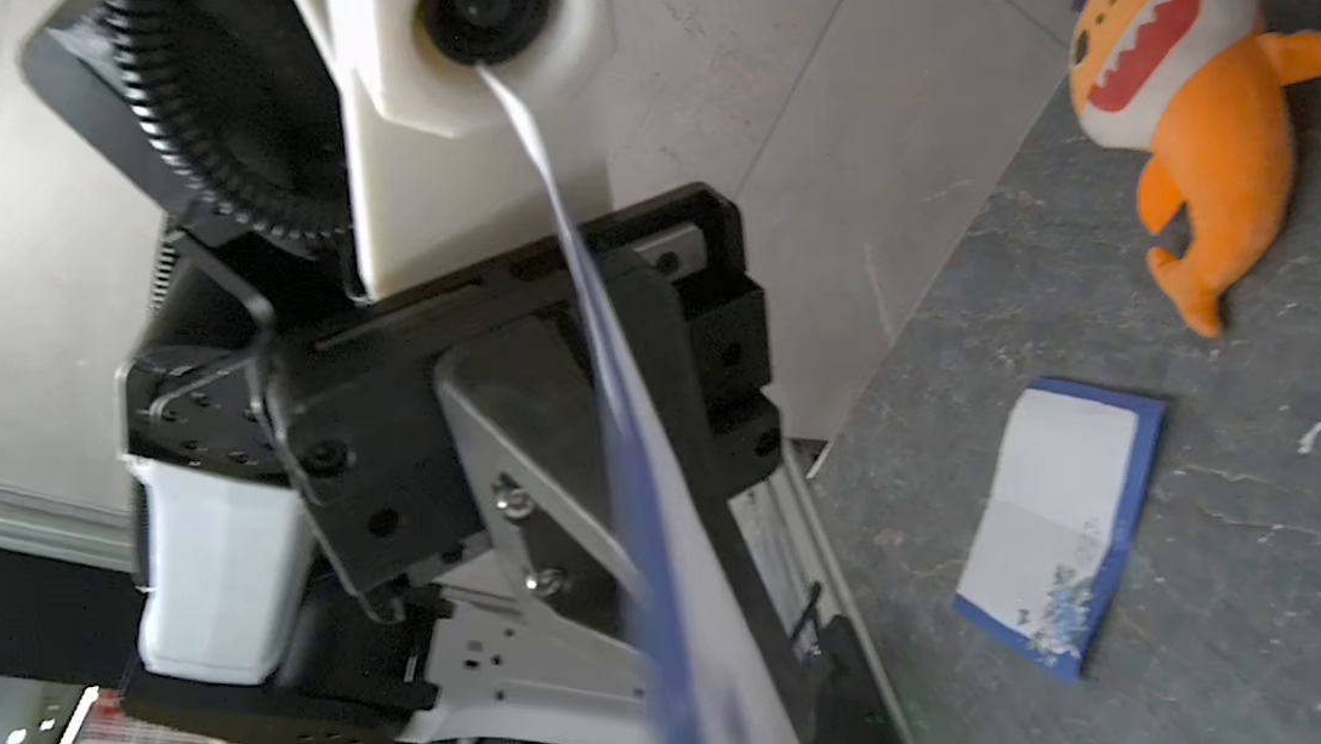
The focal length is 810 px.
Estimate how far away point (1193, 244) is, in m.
0.476
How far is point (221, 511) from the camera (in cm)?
25.6
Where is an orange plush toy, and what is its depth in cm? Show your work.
Pixel: (1179, 67)
Edges: (1070, 81), (1293, 172)
Apparent size = √((1293 - 1070)² + (172 - 81)²) = 241 px
Actual size ≈ 14.3 cm
Distance = focal length × actual size / apparent size = 810 × 14.3 / 241 = 48.1 cm
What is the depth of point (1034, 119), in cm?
74.0
